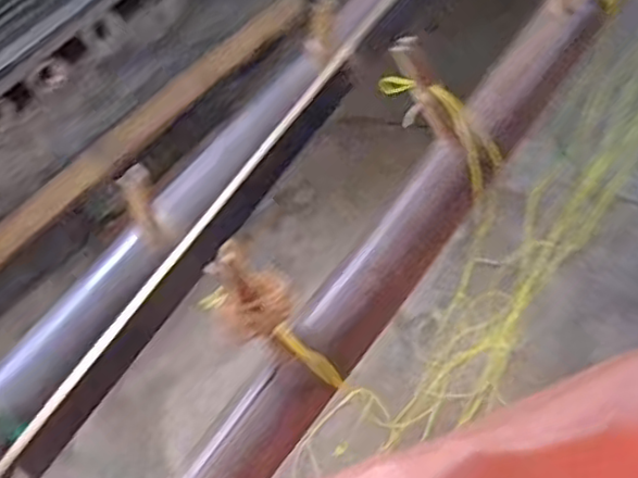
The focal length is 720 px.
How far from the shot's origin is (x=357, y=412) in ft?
3.945

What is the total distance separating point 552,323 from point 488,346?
128 millimetres

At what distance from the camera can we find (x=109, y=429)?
1399mm

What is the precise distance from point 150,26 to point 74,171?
0.330 meters

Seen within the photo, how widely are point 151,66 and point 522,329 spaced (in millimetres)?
921

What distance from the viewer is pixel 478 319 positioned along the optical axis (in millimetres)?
1302

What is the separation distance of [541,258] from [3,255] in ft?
3.393

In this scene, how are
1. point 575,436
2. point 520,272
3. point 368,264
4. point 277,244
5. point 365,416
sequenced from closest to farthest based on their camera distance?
1. point 575,436
2. point 368,264
3. point 365,416
4. point 520,272
5. point 277,244

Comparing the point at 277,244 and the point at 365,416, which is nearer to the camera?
the point at 365,416

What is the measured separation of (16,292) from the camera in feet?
4.860

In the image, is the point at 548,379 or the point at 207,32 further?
the point at 207,32

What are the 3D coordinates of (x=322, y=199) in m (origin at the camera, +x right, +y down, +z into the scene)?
(0.008, -0.082, 1.496)

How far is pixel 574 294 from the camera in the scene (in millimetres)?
1316

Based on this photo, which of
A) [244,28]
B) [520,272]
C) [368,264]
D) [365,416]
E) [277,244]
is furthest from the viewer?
[244,28]

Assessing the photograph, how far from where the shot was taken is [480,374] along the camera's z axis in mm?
1233

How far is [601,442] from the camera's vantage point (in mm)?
298

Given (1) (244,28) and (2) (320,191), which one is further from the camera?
(1) (244,28)

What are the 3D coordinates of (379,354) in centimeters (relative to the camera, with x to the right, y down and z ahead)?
(11.1, 20.9, 130.8)

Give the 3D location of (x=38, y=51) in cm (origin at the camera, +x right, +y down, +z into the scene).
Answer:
(-51.2, -34.4, 135.7)

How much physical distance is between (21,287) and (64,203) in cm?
18.7

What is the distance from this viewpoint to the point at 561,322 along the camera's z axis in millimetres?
1313

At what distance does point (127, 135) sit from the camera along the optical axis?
1.546m

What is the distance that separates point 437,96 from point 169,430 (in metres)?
1.123
